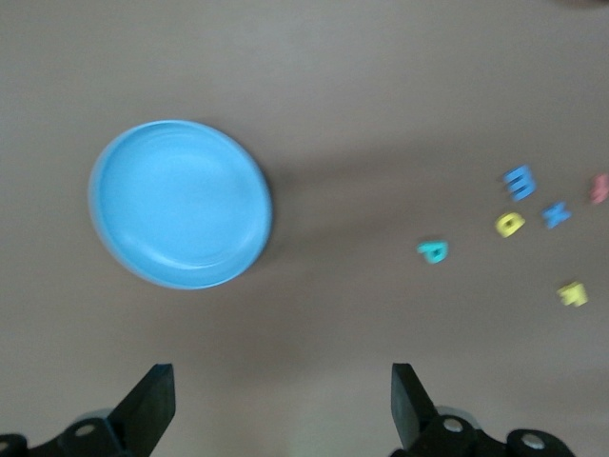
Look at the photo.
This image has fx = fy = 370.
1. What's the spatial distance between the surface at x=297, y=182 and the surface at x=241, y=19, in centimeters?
17.8
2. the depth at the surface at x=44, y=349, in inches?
19.7
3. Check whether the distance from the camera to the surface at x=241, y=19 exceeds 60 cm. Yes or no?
no
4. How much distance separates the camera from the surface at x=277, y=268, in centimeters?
46.6
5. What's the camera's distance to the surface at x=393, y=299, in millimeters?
484
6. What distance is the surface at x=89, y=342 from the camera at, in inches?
19.6
